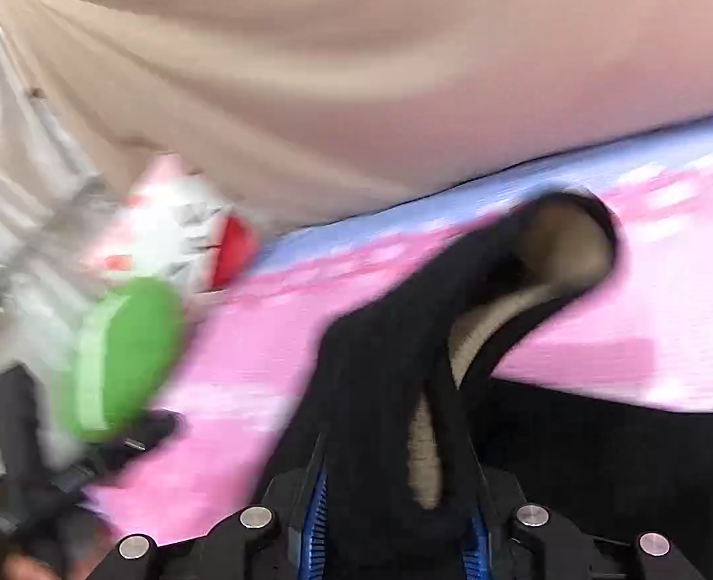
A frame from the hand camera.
the pants at (644, 462) vs the spot at pixel (405, 128) farther - The spot at pixel (405, 128).
camera-to-spot at pixel (547, 140) distance - 17.7 inches.
farther from camera (the spot at pixel (697, 154) vs the spot at pixel (143, 118)) - The spot at pixel (143, 118).
